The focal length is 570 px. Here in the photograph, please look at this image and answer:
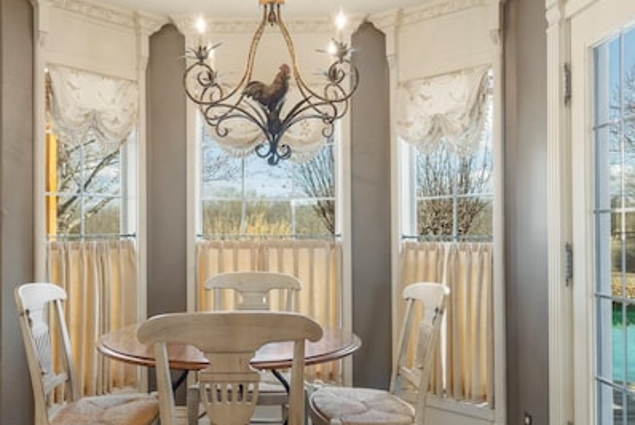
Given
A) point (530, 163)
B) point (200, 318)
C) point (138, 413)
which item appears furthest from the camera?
point (530, 163)

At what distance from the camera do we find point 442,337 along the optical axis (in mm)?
3404

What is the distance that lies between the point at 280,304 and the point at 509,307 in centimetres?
129

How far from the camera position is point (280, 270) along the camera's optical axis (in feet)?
11.6

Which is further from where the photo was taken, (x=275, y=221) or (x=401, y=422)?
(x=275, y=221)

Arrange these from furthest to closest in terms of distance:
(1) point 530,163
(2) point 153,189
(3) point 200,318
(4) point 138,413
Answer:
1. (2) point 153,189
2. (1) point 530,163
3. (4) point 138,413
4. (3) point 200,318

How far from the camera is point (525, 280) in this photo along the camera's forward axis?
3.02 metres

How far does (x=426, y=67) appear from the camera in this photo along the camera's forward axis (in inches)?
137

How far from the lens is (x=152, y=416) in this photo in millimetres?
2262

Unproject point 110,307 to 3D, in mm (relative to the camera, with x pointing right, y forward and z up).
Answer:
(-1228, 3290, -565)

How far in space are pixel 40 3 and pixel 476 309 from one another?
292cm

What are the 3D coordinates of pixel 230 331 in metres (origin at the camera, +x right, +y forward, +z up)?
(-0.25, 1.63, -0.34)

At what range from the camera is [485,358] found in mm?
3235

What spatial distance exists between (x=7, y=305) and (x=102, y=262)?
1.90 ft

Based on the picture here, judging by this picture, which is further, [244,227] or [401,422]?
[244,227]

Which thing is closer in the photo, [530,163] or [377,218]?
[530,163]

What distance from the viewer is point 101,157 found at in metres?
3.40

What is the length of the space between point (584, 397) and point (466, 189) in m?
1.32

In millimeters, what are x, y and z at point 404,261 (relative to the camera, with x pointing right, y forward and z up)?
(517, 3495, -295)

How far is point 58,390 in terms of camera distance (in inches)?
121

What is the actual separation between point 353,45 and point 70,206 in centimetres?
200

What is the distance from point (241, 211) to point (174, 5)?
1.30 meters

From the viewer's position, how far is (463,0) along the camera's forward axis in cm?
333
